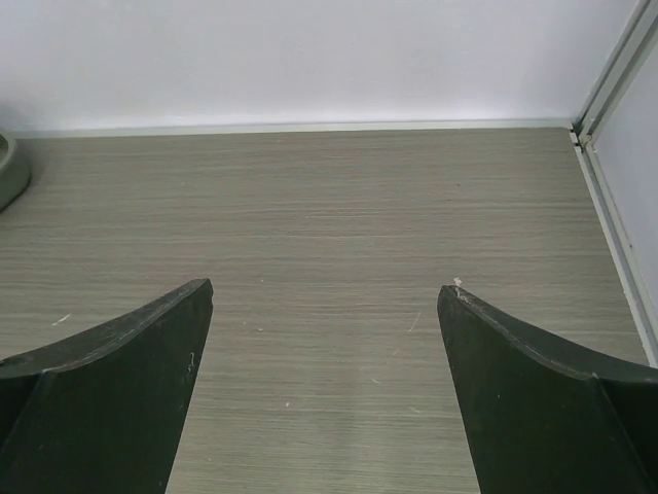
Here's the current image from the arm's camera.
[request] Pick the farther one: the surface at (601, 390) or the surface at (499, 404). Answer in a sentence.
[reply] The surface at (499, 404) is farther.
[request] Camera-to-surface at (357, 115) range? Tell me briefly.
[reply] 65.1 cm from the camera.
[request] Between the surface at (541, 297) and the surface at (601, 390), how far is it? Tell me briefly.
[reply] approx 44.5 cm
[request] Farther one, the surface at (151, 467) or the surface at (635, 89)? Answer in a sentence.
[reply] The surface at (635, 89) is the farther one.
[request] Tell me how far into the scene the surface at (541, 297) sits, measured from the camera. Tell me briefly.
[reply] About 45.7 cm from the camera.
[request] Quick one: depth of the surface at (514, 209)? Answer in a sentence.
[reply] The depth is 52.6 cm.
